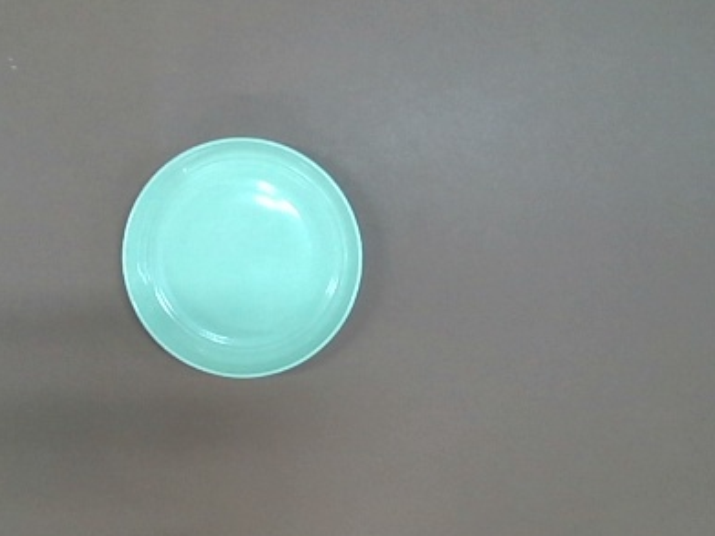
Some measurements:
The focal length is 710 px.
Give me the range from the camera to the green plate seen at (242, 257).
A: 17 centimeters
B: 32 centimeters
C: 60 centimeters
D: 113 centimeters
C: 60 centimeters
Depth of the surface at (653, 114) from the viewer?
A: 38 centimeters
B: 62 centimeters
B: 62 centimeters
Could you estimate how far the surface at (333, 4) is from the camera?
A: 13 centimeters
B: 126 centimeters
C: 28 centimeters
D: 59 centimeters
D: 59 centimeters
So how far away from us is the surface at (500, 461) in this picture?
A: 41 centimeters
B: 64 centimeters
B: 64 centimeters
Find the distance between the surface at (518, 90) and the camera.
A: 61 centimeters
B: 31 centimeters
A: 61 centimeters
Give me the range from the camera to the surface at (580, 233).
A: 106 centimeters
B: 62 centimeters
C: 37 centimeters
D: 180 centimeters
B: 62 centimeters
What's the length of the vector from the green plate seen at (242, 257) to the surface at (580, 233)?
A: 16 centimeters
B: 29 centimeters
B: 29 centimeters
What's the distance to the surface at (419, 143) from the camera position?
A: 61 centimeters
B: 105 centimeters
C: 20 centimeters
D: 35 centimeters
A: 61 centimeters
